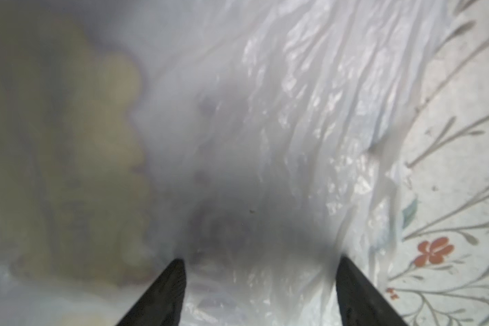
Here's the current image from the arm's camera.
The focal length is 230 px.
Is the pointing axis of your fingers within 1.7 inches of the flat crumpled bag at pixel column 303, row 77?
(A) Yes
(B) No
B

